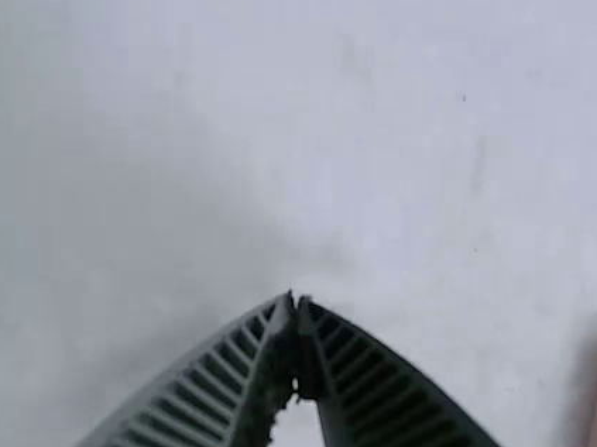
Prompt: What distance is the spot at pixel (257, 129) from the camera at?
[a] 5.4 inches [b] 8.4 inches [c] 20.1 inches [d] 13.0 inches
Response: a

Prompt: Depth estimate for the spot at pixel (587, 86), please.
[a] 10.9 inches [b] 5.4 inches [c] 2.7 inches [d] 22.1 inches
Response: b

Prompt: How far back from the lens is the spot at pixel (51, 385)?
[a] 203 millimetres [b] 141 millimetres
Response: b

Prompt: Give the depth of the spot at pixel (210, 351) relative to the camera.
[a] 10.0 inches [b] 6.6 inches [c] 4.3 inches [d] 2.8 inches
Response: c

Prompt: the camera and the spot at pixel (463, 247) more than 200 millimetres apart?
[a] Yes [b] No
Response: b

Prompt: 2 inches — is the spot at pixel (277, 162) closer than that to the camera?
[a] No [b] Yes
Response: a

